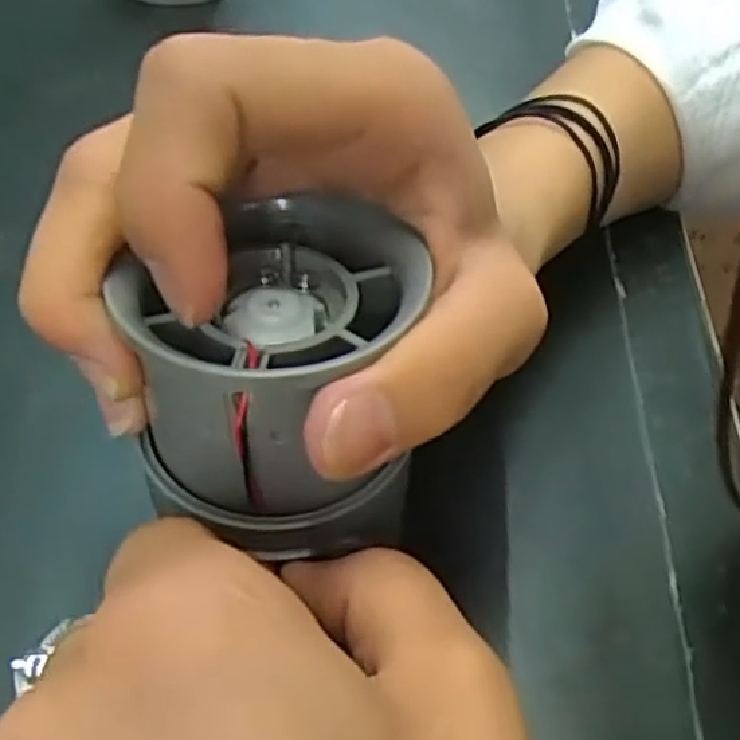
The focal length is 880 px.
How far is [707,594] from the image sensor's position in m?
0.213

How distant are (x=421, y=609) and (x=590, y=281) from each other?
17.4 centimetres

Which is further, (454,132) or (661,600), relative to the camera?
(661,600)

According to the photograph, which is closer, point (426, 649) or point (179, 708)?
point (179, 708)

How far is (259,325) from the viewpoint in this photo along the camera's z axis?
160 mm

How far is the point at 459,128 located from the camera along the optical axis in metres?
0.153

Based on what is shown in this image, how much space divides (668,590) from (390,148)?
0.132 meters

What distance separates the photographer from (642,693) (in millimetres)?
194

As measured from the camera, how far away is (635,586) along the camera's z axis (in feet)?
0.696

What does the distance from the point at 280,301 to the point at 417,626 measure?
63 mm

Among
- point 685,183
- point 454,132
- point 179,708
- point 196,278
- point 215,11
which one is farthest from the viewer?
point 215,11

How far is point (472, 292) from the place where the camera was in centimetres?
15.4

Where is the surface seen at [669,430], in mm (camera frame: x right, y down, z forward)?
(85, 17, 244)

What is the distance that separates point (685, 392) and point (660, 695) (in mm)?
93

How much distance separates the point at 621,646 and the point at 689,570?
0.030 m

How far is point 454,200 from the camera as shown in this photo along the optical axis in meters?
0.156

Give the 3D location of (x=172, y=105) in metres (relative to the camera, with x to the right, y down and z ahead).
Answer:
(-0.028, -0.037, 0.124)

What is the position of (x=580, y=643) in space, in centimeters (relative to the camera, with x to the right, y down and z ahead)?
(4.9, 6.3, 20.2)

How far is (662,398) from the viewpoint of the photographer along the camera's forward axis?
25.1cm

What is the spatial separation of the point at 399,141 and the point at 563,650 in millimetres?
123

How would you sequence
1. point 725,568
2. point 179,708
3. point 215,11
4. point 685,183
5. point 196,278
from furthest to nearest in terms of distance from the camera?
1. point 215,11
2. point 685,183
3. point 725,568
4. point 196,278
5. point 179,708

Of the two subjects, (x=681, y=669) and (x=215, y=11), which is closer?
(x=681, y=669)

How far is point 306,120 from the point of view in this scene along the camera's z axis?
0.138m
